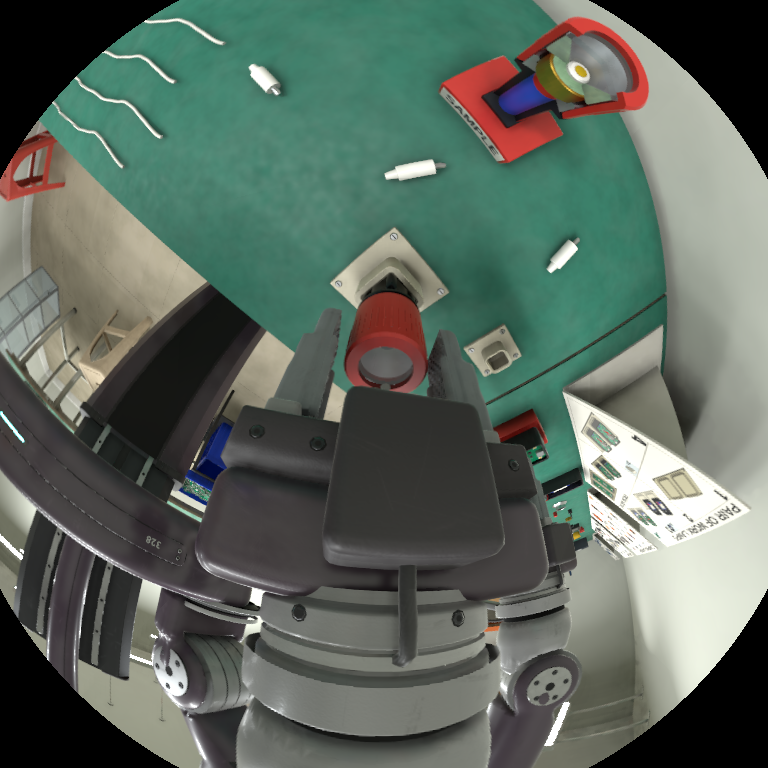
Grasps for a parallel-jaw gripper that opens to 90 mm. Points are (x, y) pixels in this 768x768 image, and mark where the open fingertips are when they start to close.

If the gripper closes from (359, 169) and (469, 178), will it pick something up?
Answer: Yes

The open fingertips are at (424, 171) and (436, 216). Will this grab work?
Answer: No

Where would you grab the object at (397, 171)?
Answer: [[408, 150], [421, 190]]

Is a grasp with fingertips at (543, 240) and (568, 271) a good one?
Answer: Yes

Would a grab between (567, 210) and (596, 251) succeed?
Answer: No

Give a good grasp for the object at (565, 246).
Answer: [[551, 240], [569, 263]]

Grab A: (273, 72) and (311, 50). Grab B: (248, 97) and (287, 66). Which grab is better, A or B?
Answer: B

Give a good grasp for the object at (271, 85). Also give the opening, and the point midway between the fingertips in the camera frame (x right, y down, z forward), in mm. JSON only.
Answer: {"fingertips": [[250, 93], [286, 68]], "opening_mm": 35, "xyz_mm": [-89, -234, 87]}

